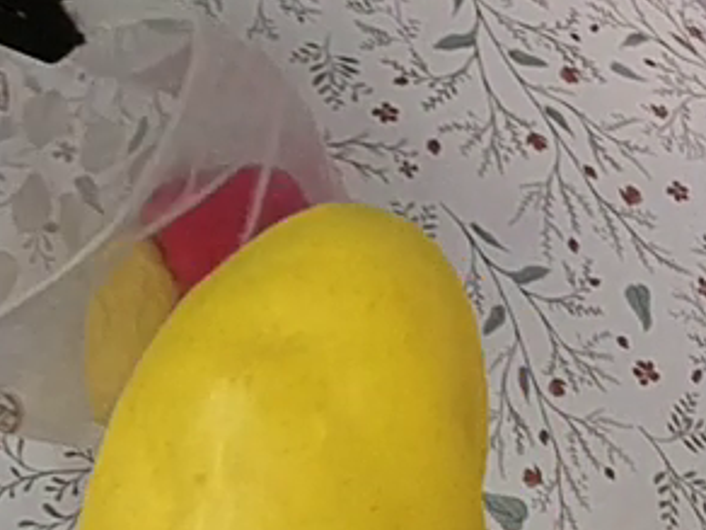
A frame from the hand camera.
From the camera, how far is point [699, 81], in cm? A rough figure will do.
Maybe 60cm.
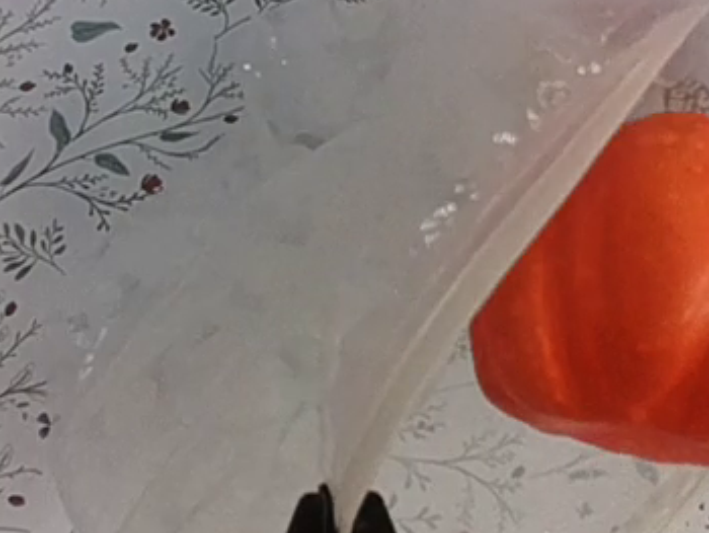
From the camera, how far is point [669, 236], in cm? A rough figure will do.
Maybe 9cm.
